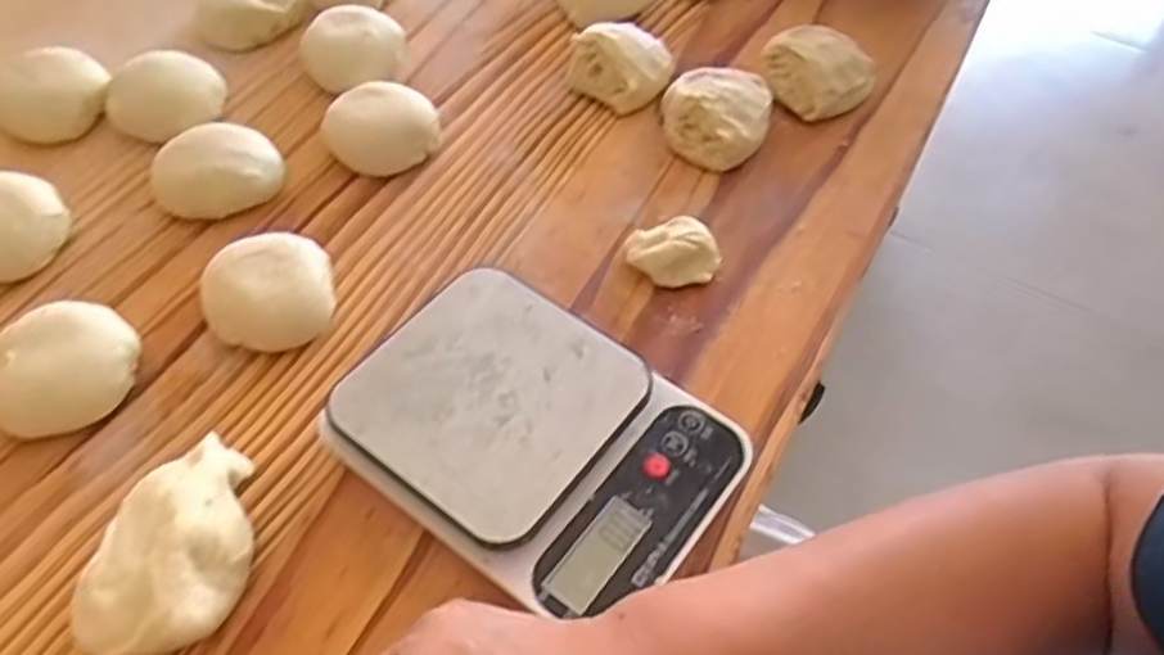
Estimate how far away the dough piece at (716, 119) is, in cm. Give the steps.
Edge pixels: (660, 115), (771, 115)
Real size ~ 7.0 cm
Apparent size = 771 - 660 = 111 px
Focal length ~ 860 px
Depth = focal length * real size / apparent size = 860 * 7.0 / 111 = 54.2 cm
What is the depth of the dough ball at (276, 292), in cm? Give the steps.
Edge pixels: (198, 292), (335, 292)
Real size ~ 7.1 cm
Apparent size = 335 - 198 = 137 px
Depth = focal length * real size / apparent size = 860 * 7.1 / 137 = 44.6 cm
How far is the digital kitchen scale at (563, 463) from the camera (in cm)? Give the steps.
Edge pixels: (381, 342), (685, 560)
Real size ~ 17.8 cm
Apparent size = sqrt((685 - 381)**2 + (560 - 342)**2) = 374 px
Depth = focal length * real size / apparent size = 860 * 17.8 / 374 = 40.9 cm
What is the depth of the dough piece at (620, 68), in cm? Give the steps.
Edge pixels: (571, 37), (664, 88)
Real size ~ 7.0 cm
Apparent size = sqrt((664 - 571)**2 + (88 - 37)**2) = 106 px
Depth = focal length * real size / apparent size = 860 * 7.0 / 106 = 56.8 cm
